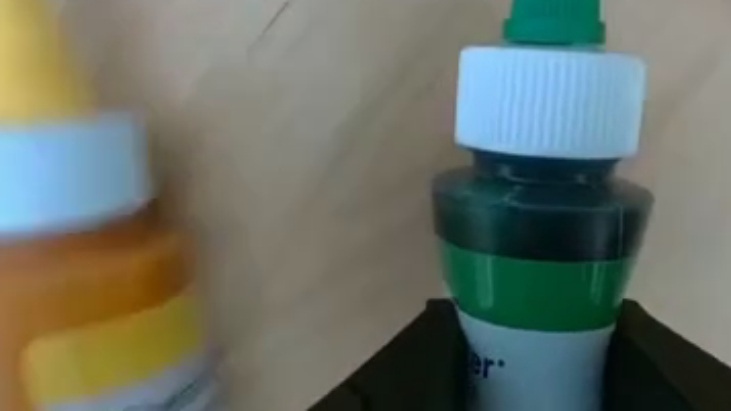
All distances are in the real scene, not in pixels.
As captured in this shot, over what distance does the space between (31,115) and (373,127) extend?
0.052 m

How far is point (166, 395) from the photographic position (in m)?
0.103

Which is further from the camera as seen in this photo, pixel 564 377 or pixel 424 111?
pixel 424 111

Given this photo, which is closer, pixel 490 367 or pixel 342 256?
pixel 490 367

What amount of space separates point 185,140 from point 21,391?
0.048 m

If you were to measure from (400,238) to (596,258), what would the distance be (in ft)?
0.156

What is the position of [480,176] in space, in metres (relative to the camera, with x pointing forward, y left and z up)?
(0.092, -0.016, 0.004)

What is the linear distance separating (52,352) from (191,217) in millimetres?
37

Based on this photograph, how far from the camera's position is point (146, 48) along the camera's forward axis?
121 mm

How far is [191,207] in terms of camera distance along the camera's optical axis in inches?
4.98

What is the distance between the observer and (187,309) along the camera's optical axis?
10.8 cm

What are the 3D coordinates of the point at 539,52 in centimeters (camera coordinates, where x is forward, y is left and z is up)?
(8.2, -2.2, 1.9)

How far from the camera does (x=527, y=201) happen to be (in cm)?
8.3

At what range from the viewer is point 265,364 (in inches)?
5.22

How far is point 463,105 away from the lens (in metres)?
0.092

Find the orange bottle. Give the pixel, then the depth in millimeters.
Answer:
[80,320], 97 millimeters

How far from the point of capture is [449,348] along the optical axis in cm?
8.5

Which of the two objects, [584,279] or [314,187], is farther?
[314,187]

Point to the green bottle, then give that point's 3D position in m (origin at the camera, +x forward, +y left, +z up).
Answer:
(535, 330), at (0.086, -0.023, -0.017)
